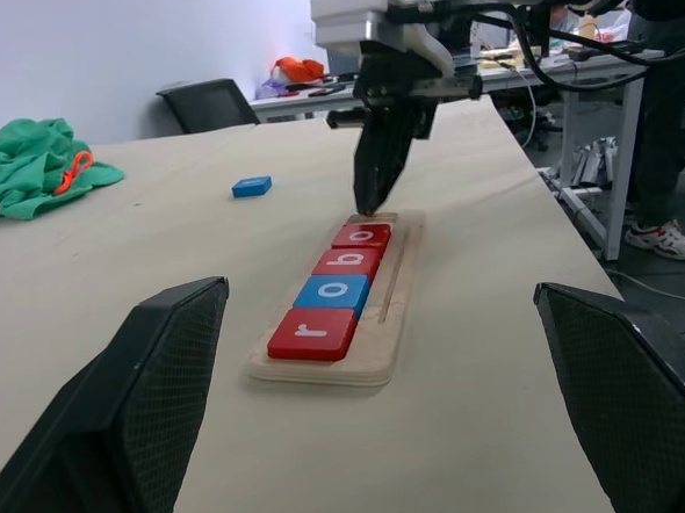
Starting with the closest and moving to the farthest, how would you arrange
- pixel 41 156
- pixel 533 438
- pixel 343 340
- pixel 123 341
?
pixel 123 341 < pixel 533 438 < pixel 343 340 < pixel 41 156

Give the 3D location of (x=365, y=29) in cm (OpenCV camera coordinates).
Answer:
(1.1, -11.1, 22.4)

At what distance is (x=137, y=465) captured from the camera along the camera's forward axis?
61mm

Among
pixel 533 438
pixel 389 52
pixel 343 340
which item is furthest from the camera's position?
pixel 389 52

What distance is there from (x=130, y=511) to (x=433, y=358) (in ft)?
0.468

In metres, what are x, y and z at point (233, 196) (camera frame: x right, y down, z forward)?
(-0.106, -0.058, 0.448)

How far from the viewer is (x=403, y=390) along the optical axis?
0.564 ft

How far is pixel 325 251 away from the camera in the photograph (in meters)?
0.260

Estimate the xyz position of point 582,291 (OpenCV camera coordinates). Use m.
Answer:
(0.049, 0.007, 0.091)

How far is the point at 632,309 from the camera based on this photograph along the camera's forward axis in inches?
2.91

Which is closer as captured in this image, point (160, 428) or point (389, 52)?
point (160, 428)

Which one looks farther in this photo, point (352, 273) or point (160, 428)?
point (352, 273)

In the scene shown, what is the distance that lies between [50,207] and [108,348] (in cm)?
52.2

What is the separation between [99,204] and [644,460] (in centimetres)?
54.0

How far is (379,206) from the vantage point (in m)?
0.294

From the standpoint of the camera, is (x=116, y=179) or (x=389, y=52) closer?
(x=389, y=52)

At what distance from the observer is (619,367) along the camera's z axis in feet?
0.231

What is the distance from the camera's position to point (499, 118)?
1.769 feet

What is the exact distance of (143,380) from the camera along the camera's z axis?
6.2cm

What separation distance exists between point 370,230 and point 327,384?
11.6 centimetres

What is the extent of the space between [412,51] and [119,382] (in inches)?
9.75

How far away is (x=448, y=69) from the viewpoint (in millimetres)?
281

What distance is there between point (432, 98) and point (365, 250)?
0.114m
